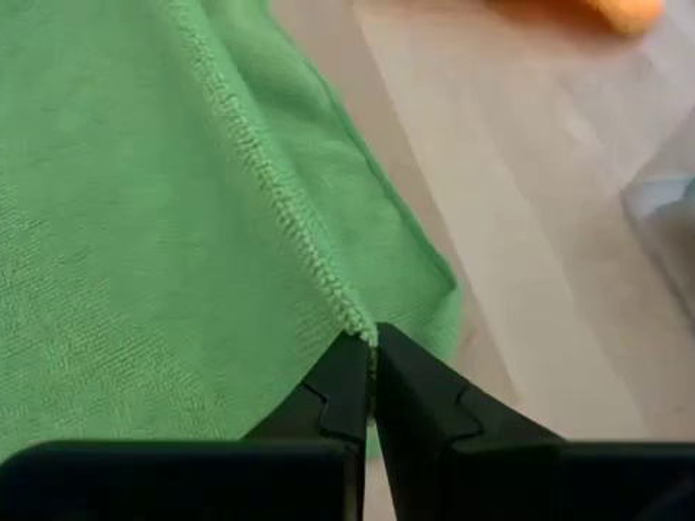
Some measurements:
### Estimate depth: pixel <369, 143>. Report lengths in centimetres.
23.2 cm.

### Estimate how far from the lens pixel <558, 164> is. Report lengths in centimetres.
24.8 cm.

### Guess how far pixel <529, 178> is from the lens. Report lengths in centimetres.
23.9 cm.

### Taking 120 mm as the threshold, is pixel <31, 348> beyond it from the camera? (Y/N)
Y.

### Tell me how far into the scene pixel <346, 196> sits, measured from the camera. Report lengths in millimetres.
209 mm.

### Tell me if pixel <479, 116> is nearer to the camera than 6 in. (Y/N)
N.

